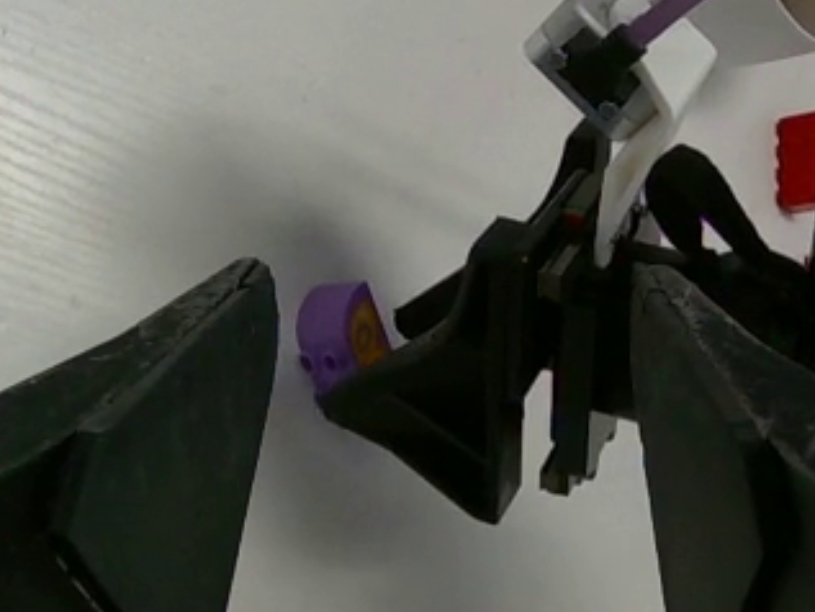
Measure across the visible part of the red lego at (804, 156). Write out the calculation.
Physical size ~ 6.4 cm
Endpoints: (804, 114), (804, 209)
Size in pixels = 209 - 114 = 95 px
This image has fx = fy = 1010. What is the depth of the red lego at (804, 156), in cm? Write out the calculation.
Distance from the camera = focal length * physical size / size in pixels = 1010 * 6.4 / 95 = 68.0 cm
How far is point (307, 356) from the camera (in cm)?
39.7
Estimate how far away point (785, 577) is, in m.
0.070
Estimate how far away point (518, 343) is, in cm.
28.8
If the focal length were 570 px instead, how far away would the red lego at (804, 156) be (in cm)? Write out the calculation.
Distance from the camera = focal length * physical size / size in pixels = 570 * 6.4 / 95 = 38.4 cm
